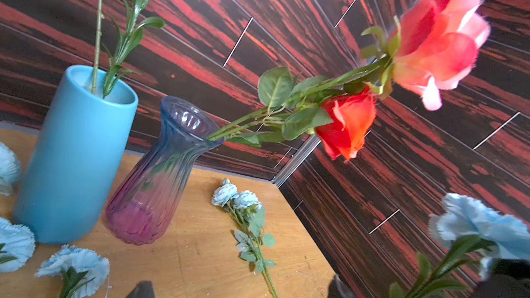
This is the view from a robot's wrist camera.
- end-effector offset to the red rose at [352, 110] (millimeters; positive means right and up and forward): (109, 33, 147)
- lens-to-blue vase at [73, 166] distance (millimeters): 250
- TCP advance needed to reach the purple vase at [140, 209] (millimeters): 210
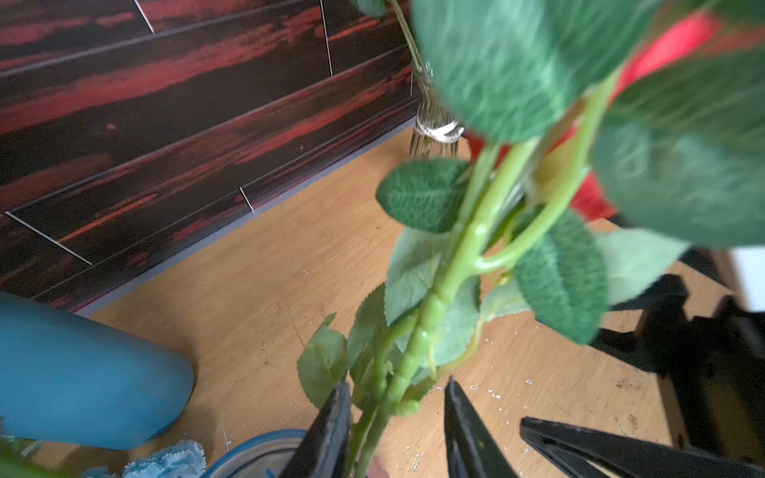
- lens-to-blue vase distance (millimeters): 231
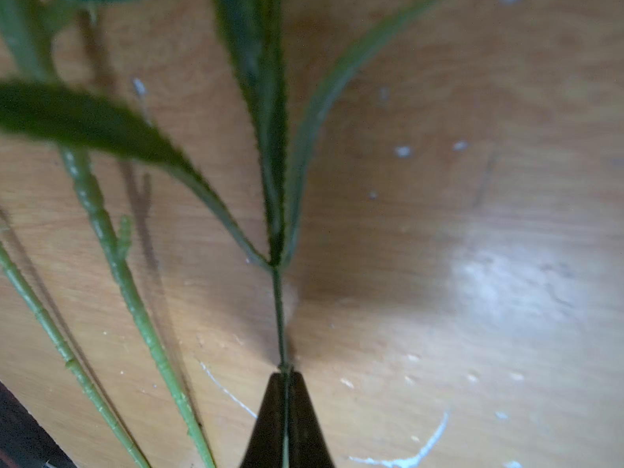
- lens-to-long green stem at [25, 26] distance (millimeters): 64
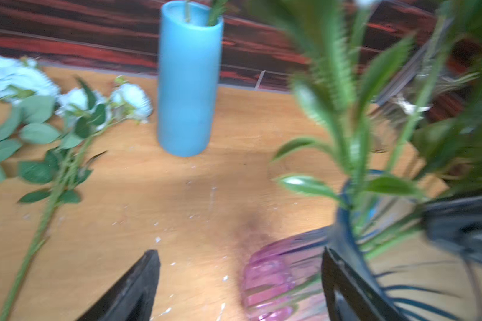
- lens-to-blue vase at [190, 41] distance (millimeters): 229
